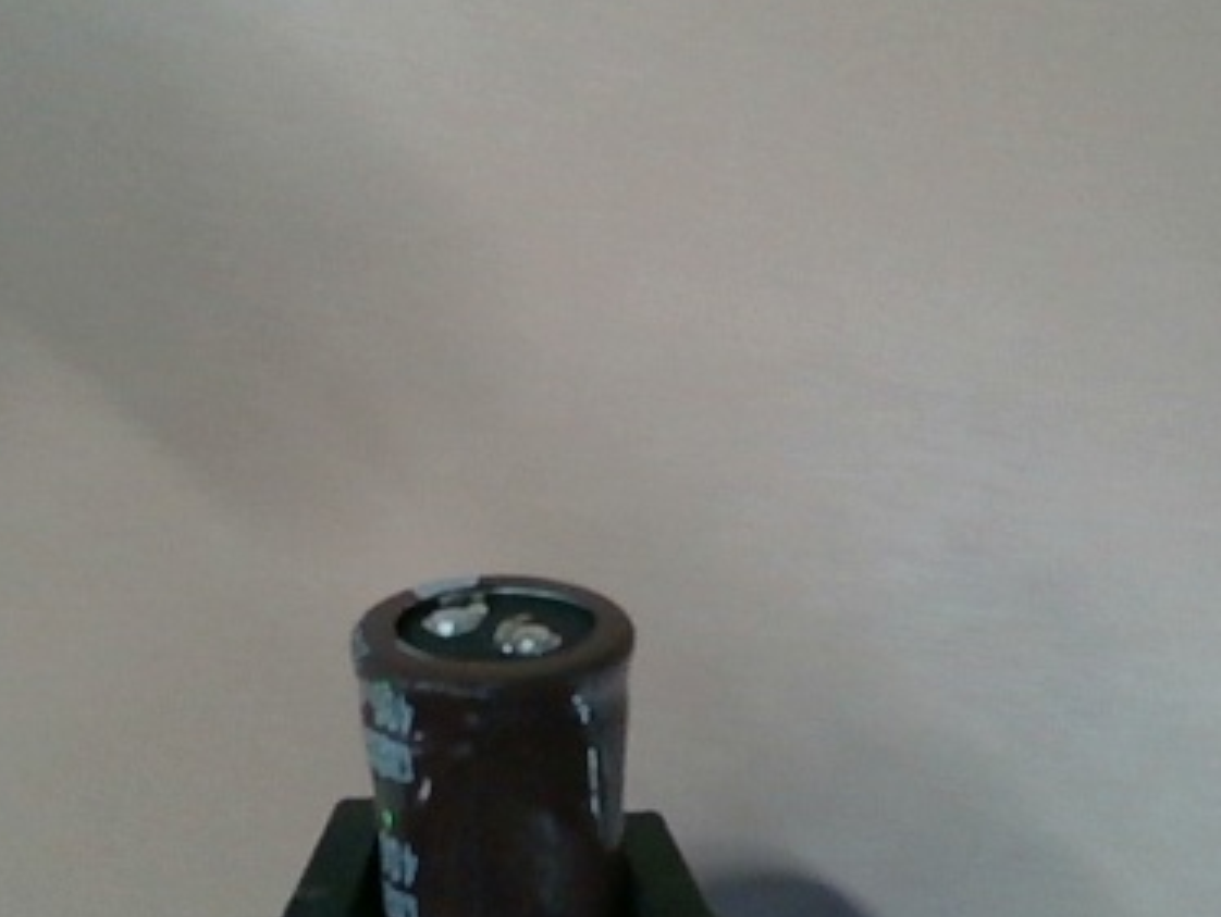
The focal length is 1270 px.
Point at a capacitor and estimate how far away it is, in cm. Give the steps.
Position in the image: (491, 902)
Edges: (380, 887), (628, 887)
Apparent size = 628 − 380 = 248 px
True size ≈ 2.7 cm
Distance from the camera = focal length × true size ÷ apparent size = 1270 × 2.7 ÷ 248 = 13.8 cm
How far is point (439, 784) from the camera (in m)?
0.126
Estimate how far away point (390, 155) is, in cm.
24.6
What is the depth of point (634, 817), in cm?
15.7
